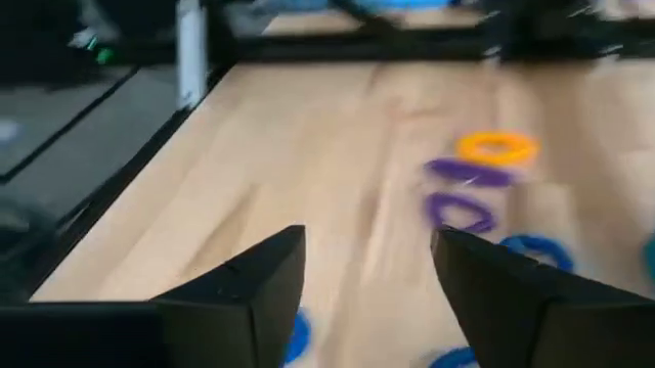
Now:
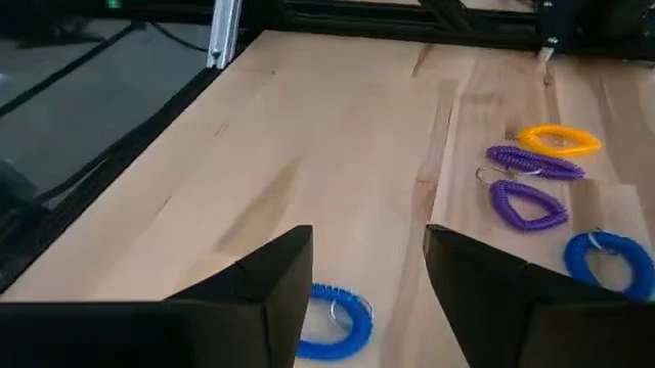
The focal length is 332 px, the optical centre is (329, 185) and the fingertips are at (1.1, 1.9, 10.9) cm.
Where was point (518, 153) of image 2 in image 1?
[456, 164]
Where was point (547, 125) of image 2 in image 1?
[485, 133]
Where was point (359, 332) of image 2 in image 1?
[299, 336]
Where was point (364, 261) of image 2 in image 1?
[312, 272]
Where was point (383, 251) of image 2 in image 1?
[328, 264]
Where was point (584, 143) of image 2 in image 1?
[522, 148]
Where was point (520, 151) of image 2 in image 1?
[459, 162]
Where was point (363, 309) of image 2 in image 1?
[304, 315]
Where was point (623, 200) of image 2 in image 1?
[556, 202]
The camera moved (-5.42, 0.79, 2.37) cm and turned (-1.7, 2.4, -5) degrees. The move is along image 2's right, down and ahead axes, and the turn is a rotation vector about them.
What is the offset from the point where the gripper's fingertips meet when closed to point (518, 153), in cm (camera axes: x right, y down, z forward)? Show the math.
Match in image 1: (456, 164)
Lens distortion: small
Without the rotation = (456, 164) rotated by (1.7, -2.4, 5) degrees = (442, 165)
Disparity in x = 442 − 518 = -76 px
Pixels from centre = 442 − 329 = 113 px
Depth = (focal length × move right − pixels from centre × move ahead) ÷ disparity = (332 × (-5.42) − 113 × 2.37) ÷ (-76) = (-1799.44 − 267.81) ÷ (-76) = -2067.25 ÷ (-76) = 27.2 cm
Right of the camera = (x − centre x) × depth ÷ focal length = (518 − 329) × 27.2 ÷ 332 = 15.5 cm
Down from the camera = (y − centre y) × depth ÷ focal length = (153 − 185) × 27.2 ÷ 332 = -2.6 cm
Offset = (right, down, depth) − fingertips = (15.5, -2.6, 27.2) − (1.1, 1.9, 10.9) = (14.4, -4.5, 16.3) cm
Would the fingertips close on that exact spot? no
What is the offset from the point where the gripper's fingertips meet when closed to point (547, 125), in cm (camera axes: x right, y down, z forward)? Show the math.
Match in image 1: (485, 133)
Lens distortion: small
Without the rotation = (485, 133) rotated by (1.7, -2.4, 5) degrees = (473, 137)
Disparity in x = 473 − 547 = -74 px
Pixels from centre = 473 − 329 = 144 px
Depth = (focal length × move right − pixels from centre × move ahead) ÷ disparity = (332 × (-5.42) − 144 × 2.37) ÷ (-74) = (-1799.44 − 341.28) ÷ (-74) = -2140.72 ÷ (-74) = 28.9 cm
Right of the camera ≈ 19.2 cm
Down from the camera ≈ -5.3 cm
Offset = (right, down, depth) − fingertips = (19.2, -5.3, 28.9) − (1.1, 1.9, 10.9) = (18.1, -7.2, 18.0) cm
Would the fingertips close on that exact spot? no
